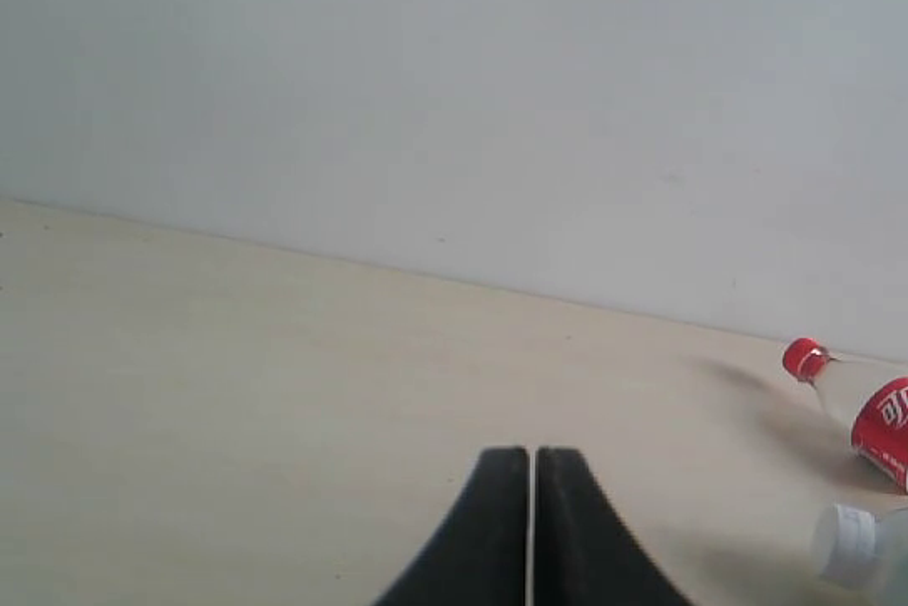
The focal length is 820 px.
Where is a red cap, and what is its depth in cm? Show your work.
Position in the image: (805, 359)
Edges: (790, 374), (818, 343)
Apparent size = √((818 - 790)² + (374 - 343)²) = 42 px
Actual size ≈ 3.1 cm
Depth = focal length × actual size / apparent size = 820 × 3.1 / 42 = 60.5 cm
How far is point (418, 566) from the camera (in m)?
0.08
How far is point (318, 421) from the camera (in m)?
0.49
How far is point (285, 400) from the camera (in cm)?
49.8
